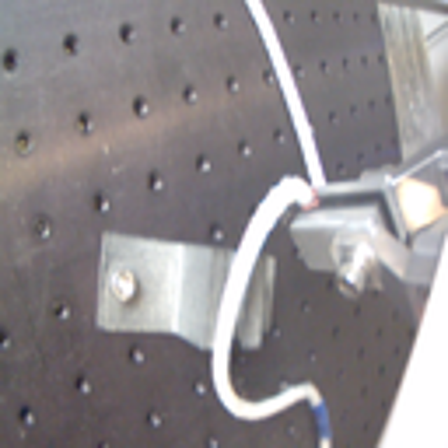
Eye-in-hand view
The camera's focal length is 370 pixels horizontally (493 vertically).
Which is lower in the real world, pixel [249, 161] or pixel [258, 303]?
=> pixel [249, 161]
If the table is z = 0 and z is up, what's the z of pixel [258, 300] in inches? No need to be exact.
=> 1
